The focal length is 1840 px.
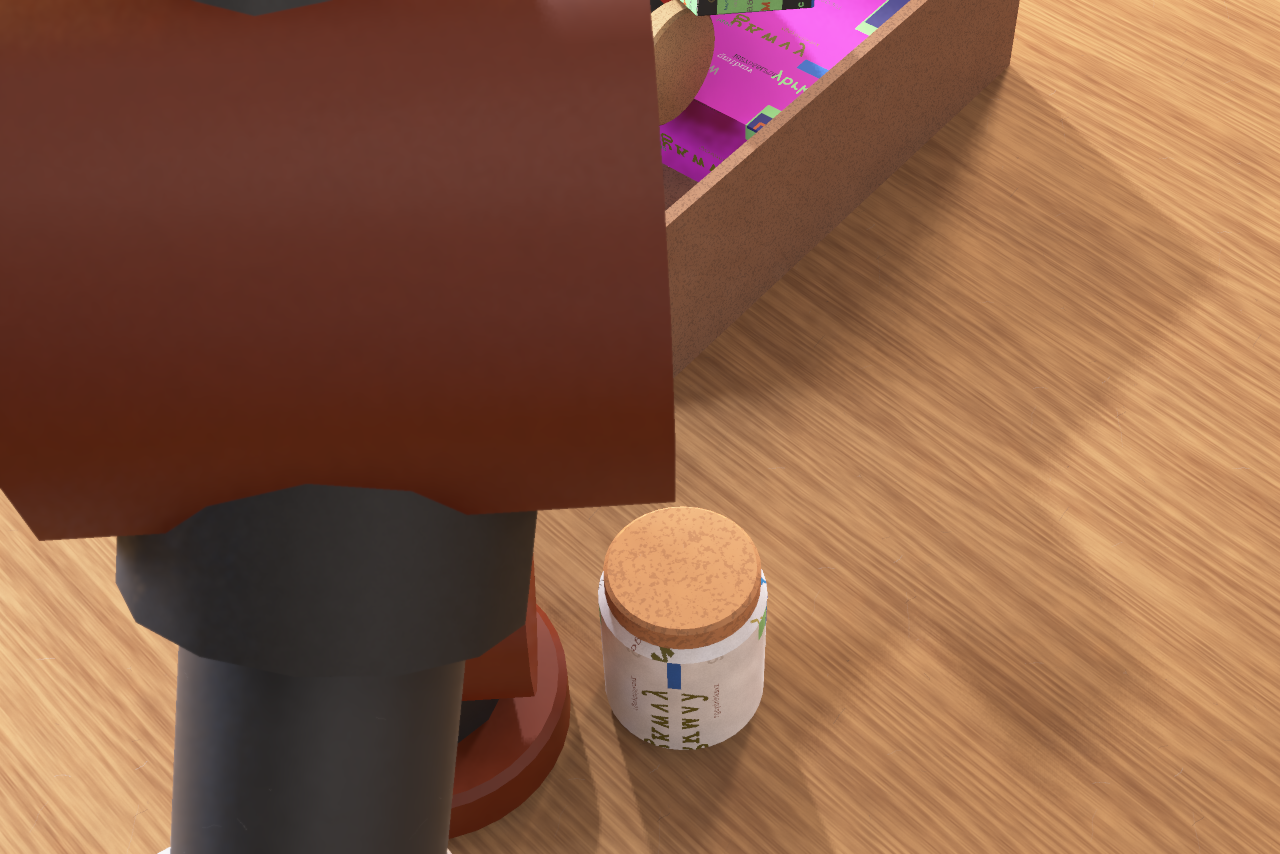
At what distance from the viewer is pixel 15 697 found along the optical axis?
0.91 meters

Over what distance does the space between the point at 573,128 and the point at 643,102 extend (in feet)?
0.04

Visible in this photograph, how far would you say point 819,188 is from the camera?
106.8 centimetres

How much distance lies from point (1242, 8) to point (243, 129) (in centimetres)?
107.8

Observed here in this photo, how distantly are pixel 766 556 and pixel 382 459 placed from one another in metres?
0.66

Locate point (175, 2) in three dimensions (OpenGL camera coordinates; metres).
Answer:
(-0.078, 0.072, -0.310)

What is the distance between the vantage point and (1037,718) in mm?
890

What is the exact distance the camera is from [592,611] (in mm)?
938

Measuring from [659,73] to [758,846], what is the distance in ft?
1.44

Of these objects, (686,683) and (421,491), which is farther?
(686,683)

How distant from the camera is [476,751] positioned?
847 millimetres

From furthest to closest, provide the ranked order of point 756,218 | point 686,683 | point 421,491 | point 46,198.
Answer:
point 756,218
point 686,683
point 421,491
point 46,198

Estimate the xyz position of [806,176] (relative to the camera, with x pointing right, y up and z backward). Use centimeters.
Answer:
(9.5, 14.3, -104.7)

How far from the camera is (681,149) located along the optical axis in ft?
3.70

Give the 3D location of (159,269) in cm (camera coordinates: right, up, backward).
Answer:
(-7.7, 2.5, -29.4)

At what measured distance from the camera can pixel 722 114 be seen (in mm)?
1079

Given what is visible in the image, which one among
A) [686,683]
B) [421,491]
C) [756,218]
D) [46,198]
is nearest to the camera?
[46,198]

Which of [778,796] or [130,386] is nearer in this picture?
[130,386]

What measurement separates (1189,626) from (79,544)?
0.58 metres

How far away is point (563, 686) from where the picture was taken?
87.1 centimetres

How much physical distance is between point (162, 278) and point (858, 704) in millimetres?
650

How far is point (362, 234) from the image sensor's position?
0.29 meters

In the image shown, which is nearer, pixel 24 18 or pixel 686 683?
pixel 24 18
